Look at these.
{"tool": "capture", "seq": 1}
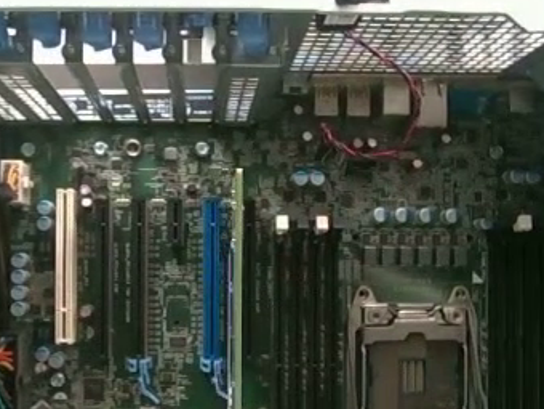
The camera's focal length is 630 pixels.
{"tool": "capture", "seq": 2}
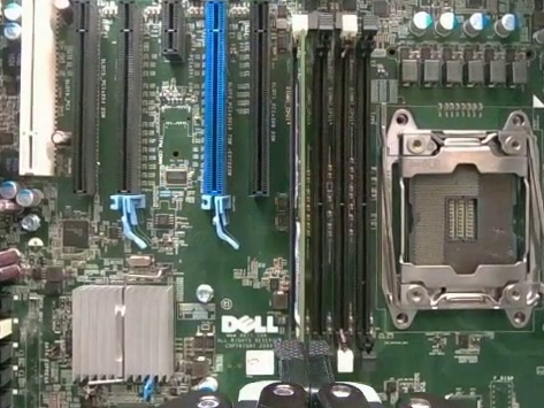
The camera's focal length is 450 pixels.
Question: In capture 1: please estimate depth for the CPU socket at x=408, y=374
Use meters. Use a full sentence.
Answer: Seen from the camera, the CPU socket at x=408, y=374 lies at a depth of 0.362 m.

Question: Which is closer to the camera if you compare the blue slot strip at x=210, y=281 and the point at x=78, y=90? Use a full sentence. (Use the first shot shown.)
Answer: For the blue slot strip at x=210, y=281 versus the point at x=78, y=90, closer to the camera is the point at x=78, y=90.

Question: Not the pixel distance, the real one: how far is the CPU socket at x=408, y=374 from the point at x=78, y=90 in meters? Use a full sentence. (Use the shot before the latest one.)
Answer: The 3D distance between the CPU socket at x=408, y=374 and the point at x=78, y=90 comes to 0.236 m.

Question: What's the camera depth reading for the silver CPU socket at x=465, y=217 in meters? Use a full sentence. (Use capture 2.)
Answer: The silver CPU socket at x=465, y=217 is at a depth of 0.214 m.

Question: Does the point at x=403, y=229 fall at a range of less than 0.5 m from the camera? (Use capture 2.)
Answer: yes

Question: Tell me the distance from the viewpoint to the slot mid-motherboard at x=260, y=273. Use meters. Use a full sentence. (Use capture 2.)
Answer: The slot mid-motherboard at x=260, y=273 is at a depth of 0.218 m.

